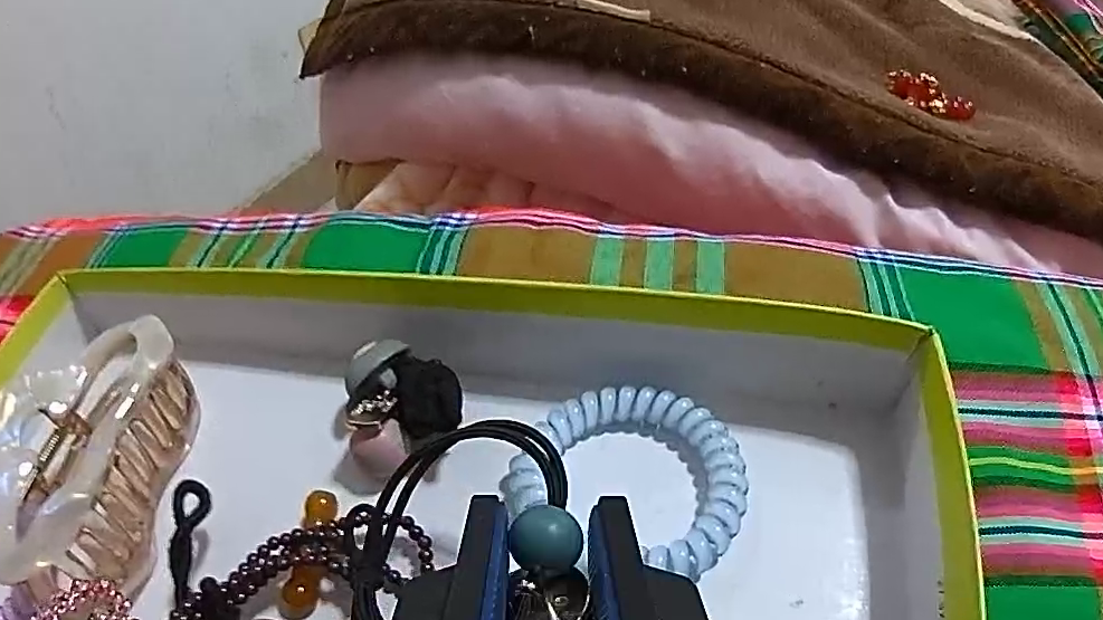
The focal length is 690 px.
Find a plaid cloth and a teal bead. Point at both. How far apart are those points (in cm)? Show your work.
Plaid cloth: at (1095, 451), depth ≈ 14.2 cm
Teal bead: at (543, 536), depth ≈ 11.5 cm
Gap across the image ≈ 15.2 cm
Depth gap = 14.2 - 11.5 = 2.7 cm
Total distance = sqrt(gap across the image^2 + depth gap^2) = sqrt(15.2^2 + 2.7^2) = 15.4 cm
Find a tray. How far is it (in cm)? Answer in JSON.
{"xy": [854, 562], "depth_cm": 13.8}
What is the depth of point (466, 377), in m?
0.183
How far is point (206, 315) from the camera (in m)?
0.197
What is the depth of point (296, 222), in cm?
24.7
